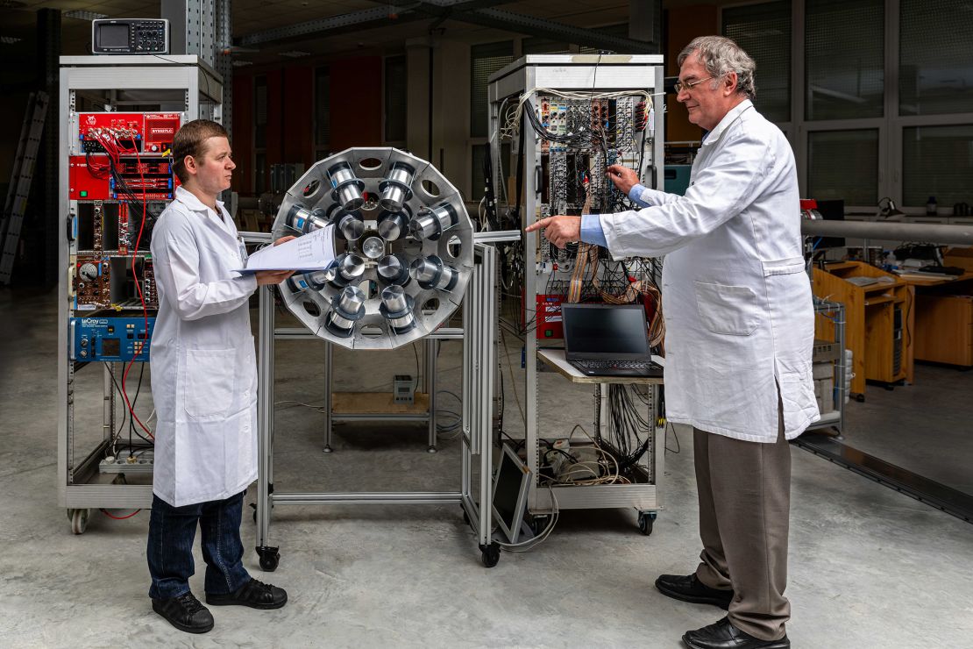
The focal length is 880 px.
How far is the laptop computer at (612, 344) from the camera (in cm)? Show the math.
Edges: (562, 305), (661, 376)
True size: about 44.1 cm
Size in pixels = sqrt((661 - 562)^2 + (376 - 305)^2) = 122 px
Distance = focal length * true size / size in pixels = 880 * 44.1 / 122 = 318.1 cm
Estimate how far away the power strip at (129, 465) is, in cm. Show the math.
Edges: (99, 465), (153, 465)
True size: about 22.0 cm
Size in pixels = 153 - 99 = 54 px
Distance = focal length * true size / size in pixels = 880 * 22.0 / 54 = 358.5 cm
